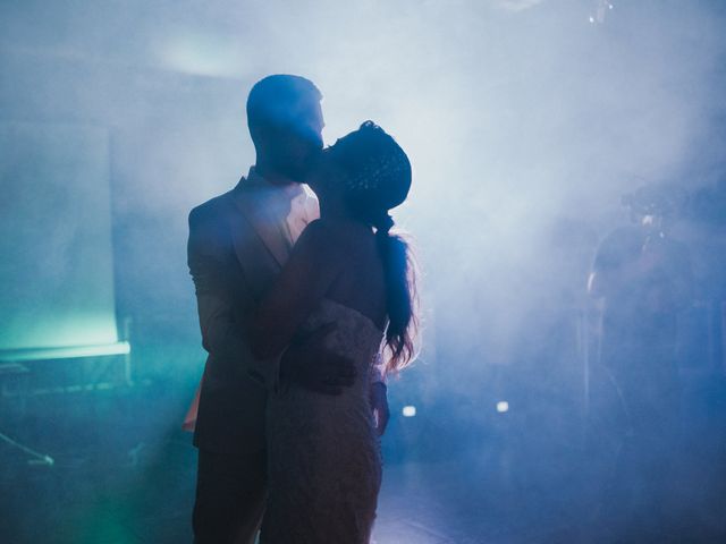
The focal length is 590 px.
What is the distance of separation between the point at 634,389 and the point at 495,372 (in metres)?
2.34

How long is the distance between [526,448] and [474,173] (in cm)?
314

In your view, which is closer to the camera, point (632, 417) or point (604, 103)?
point (632, 417)

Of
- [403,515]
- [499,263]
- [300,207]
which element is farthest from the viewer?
[499,263]

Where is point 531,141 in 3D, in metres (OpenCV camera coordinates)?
(1.96, -1.52, 6.86)

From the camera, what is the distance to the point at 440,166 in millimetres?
6691

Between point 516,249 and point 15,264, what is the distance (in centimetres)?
560

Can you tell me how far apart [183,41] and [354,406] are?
564cm

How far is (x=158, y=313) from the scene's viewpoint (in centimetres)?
764

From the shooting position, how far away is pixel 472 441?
18.1 feet

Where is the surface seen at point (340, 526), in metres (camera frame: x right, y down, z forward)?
(-0.05, 0.59, 1.37)

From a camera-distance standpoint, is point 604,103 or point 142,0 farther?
point 604,103

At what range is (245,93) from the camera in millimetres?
7203

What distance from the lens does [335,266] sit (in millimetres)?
1371

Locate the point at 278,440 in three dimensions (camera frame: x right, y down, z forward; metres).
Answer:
(-0.20, 0.39, 1.38)

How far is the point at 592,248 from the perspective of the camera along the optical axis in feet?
22.6

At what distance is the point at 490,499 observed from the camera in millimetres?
4059

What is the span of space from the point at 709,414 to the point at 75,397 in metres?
7.13

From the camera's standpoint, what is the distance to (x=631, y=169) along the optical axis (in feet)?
21.7

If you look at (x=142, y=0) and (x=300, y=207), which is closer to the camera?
(x=300, y=207)

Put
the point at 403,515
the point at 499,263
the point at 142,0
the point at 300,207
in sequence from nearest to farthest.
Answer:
the point at 300,207 < the point at 403,515 < the point at 142,0 < the point at 499,263

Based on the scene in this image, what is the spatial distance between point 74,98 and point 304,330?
6.63 metres

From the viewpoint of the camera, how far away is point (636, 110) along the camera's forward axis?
252 inches
